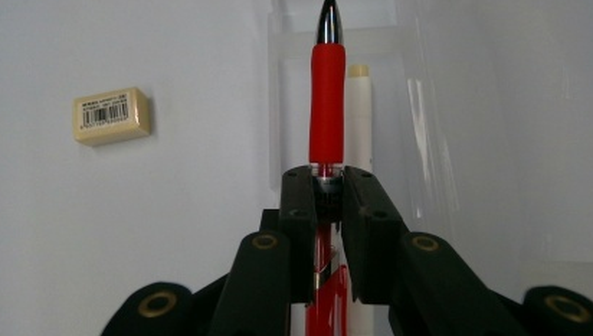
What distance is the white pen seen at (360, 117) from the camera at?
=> Approximately 16 cm
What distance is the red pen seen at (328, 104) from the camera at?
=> Approximately 9 cm
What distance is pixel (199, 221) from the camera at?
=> Approximately 15 cm
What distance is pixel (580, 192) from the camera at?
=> Approximately 14 cm
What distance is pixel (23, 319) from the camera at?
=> Approximately 14 cm
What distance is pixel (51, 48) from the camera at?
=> Approximately 18 cm
